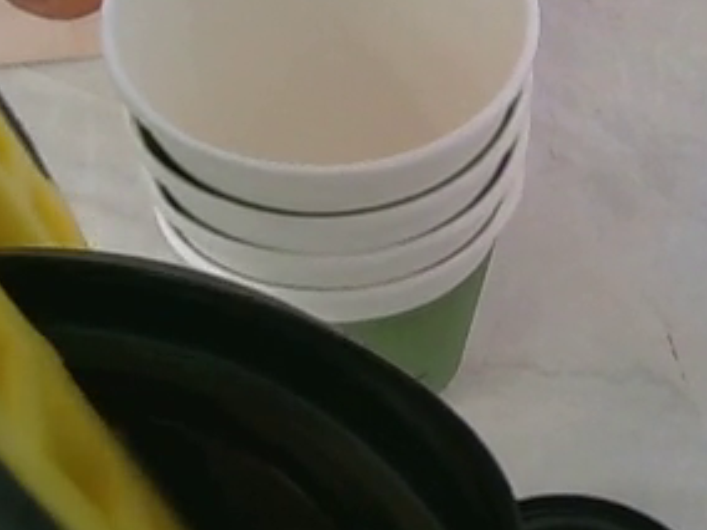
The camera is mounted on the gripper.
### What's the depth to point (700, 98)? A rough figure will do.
39cm

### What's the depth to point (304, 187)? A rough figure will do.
18cm

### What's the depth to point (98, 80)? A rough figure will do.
41cm

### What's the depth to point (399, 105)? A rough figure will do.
25cm

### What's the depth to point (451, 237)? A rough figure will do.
21cm

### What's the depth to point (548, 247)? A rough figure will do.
35cm

